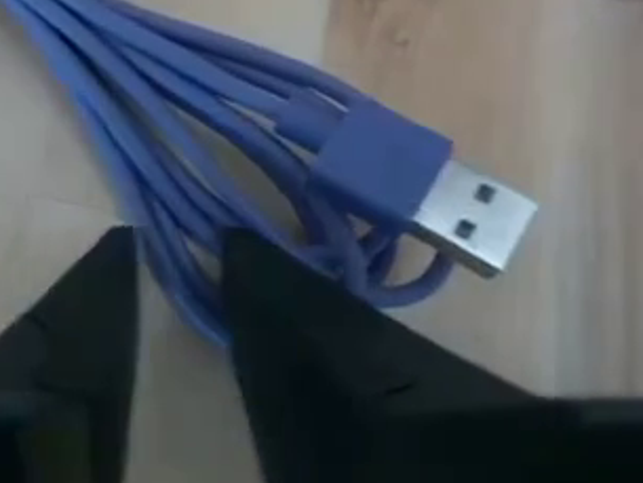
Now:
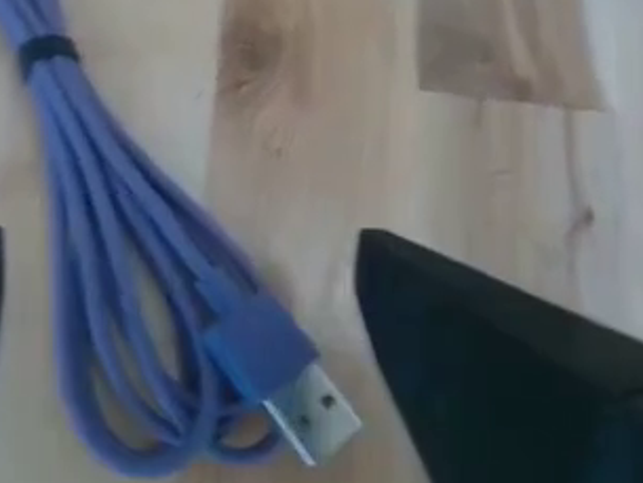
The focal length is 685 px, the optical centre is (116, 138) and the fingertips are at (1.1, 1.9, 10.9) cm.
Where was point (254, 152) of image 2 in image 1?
[375, 43]
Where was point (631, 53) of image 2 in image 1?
out of view
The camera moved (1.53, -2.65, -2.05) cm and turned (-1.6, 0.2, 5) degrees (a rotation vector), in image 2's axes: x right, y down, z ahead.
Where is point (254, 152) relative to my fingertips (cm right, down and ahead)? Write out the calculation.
In image 1: (375, 43)
Lens distortion: small
Without the rotation = (375, 43) rotated by (1.6, -0.2, -5) degrees = (363, 1)
Disparity in y = 1 - 152 = -151 px
Pixels from centre = 1 - 138 = -137 px
Depth = (focal length · move down - pixels from centre · move ahead) / disparity = (685 · (-2.65) - (-137) · (-2.05)) / (-151) = (-1815.25 - 280.85) / (-151) = -2096.1 / (-151) = 13.9 cm
Right of the camera = (x - centre x) · depth / focal length = (254 - 116) · 13.9 / 685 = 2.8 cm
Down from the camera = (y - centre y) · depth / focal length = (152 - 138) · 13.9 / 685 = 0.3 cm
From the fingertips = (right, down, depth) - fingertips = (2.8, 0.3, 13.9) - (1.1, 1.9, 10.9) = (1.7, -1.6, 3.0) cm
Between the fingers? no
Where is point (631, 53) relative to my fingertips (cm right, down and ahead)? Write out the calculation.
In image 1: out of view, so can't triangulate
Depth ≈ 14.0 cm
Right of the camera = (x - centre x) · depth / focal length = (631 - 116) · 14.0 / 685 = 10.5 cm
Down from the camera = (y - centre y) · depth / focal length = (53 - 138) · 14.0 / 685 = -1.7 cm
From the fingertips = (right, down, depth) - fingertips = (10.5, -1.7, 14.0) - (1.1, 1.9, 10.9) = (9.4, -3.6, 3.1) cm
Between the fingers? no
